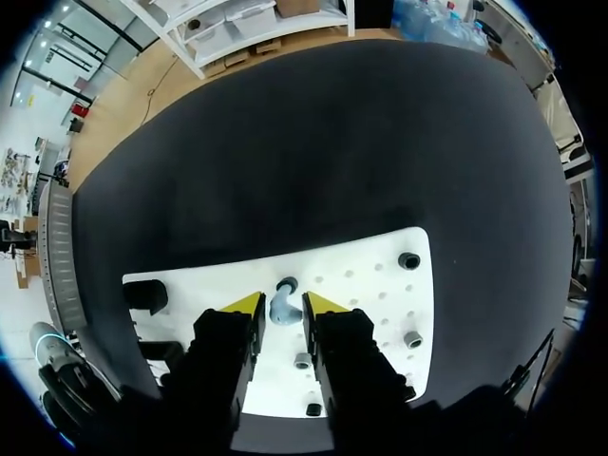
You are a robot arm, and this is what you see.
**Question:** What's the camera's distance to the earbud at x=280, y=312, in cm? Just the number.
**Answer:** 9.3

**Question:** what is distance of the spot at pixel x=266, y=201 to the camera
I need it in cm. Just the number.
**Answer:** 14.1

**Question:** how about the spot at pixel x=174, y=326, is it farther than 32 cm from the camera
**Answer:** no

**Question:** I'm checking: the spot at pixel x=132, y=236 further than 9 cm from the camera?
**Answer:** yes

**Question:** i need the depth for the spot at pixel x=427, y=273
I need it in cm. Just the number.
**Answer:** 10.9

**Question:** The spot at pixel x=389, y=119: less than 8 cm from camera?
**Answer:** no

